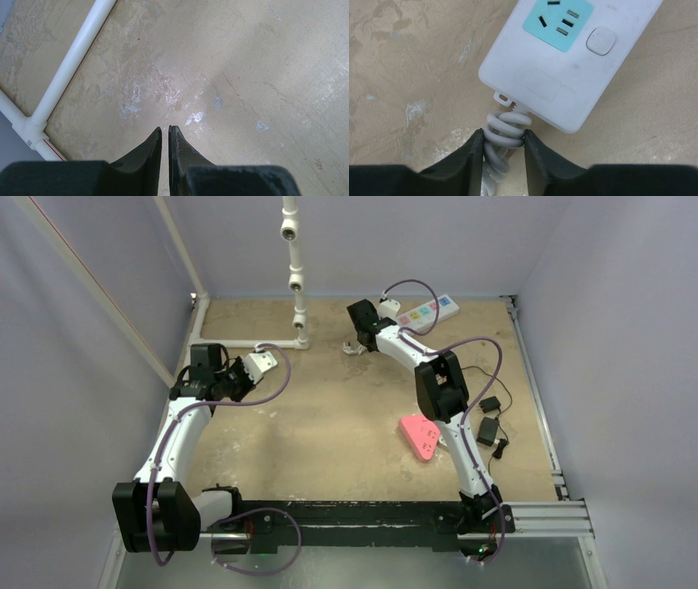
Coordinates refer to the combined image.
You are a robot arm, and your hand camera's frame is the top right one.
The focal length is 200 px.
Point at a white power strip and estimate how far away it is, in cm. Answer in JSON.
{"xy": [566, 59], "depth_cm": 12.7}
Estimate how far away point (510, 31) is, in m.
0.132
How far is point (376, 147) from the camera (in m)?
0.185
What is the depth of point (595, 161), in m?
0.155
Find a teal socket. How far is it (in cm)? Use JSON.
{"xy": [558, 19], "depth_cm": 12.7}
